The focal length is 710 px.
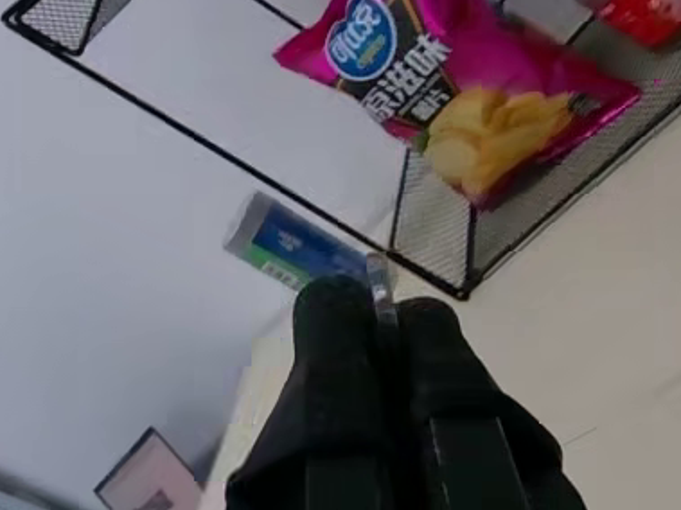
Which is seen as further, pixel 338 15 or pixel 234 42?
pixel 234 42

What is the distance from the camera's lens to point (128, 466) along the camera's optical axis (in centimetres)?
113.3

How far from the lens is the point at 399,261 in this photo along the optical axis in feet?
1.512

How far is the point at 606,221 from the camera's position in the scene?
1.254 feet

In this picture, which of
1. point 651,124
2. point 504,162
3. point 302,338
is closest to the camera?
point 302,338

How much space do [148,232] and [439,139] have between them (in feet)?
1.543

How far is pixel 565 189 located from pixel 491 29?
0.104m

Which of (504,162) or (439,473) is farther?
(504,162)

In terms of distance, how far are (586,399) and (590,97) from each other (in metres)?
0.188

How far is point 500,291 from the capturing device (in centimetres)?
44.2

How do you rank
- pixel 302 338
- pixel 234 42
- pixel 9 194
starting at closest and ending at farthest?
pixel 302 338
pixel 234 42
pixel 9 194

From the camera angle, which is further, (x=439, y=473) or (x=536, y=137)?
(x=536, y=137)

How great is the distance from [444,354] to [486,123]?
1.211ft

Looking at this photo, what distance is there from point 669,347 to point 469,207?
263 millimetres

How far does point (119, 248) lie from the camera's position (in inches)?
33.42

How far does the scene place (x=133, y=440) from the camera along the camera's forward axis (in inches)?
46.95

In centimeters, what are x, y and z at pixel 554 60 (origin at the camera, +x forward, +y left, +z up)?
(41.9, -12.3, 11.2)

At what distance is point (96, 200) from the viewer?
79.9 centimetres

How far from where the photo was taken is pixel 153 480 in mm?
1100

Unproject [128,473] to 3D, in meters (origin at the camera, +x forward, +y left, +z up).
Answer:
(1.141, 0.349, -0.361)

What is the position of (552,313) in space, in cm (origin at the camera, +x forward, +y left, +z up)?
(38.1, -11.2, -3.1)

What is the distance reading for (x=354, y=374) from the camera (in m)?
0.075

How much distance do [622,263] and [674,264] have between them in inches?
1.35
